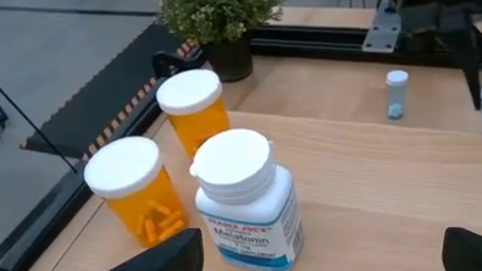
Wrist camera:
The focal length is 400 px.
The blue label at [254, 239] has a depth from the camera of 8.6 inches.
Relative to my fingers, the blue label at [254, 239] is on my left.
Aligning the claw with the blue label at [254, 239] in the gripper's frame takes 1.1 inches to the left and 2.0 inches down.
